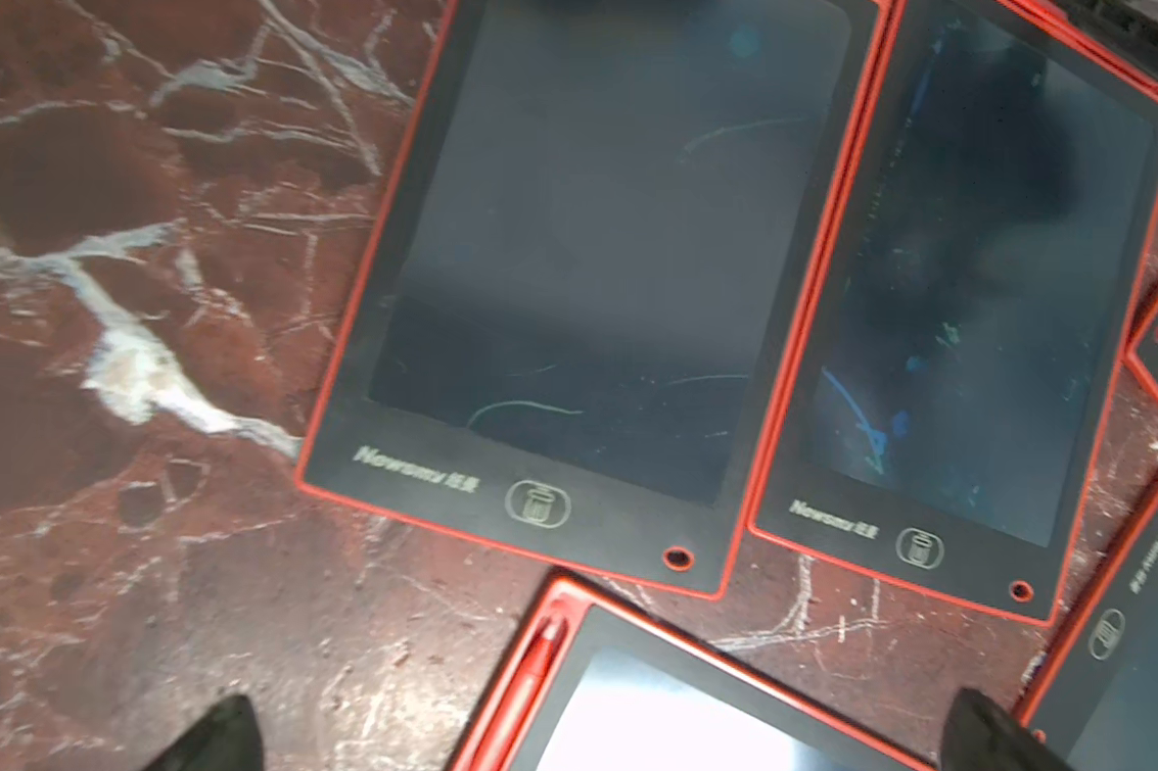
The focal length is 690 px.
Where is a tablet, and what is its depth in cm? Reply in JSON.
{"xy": [551, 388], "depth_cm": 21.8}
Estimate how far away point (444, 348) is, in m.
0.209
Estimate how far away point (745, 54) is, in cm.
23.6
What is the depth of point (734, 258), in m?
0.236
